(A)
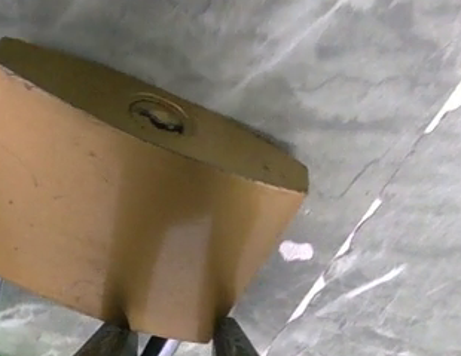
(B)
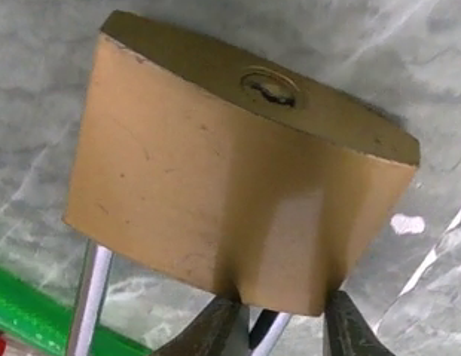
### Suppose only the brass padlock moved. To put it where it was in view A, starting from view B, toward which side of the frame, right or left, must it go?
Left.

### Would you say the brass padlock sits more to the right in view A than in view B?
No.

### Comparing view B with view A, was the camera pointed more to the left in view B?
Yes.

